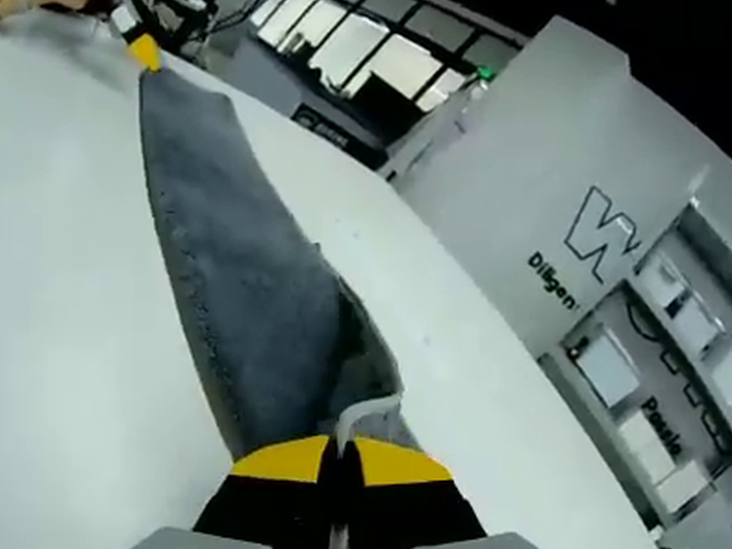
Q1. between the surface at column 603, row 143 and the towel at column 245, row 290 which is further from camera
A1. the surface at column 603, row 143

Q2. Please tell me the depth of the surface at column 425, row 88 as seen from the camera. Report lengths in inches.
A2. 150.4 in

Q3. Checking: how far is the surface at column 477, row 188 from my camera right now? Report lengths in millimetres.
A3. 2736 mm

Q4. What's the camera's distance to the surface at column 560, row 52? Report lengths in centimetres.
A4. 240.3 cm

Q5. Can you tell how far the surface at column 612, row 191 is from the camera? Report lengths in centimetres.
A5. 227.0 cm

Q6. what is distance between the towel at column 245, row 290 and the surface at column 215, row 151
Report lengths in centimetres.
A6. 23.4 cm

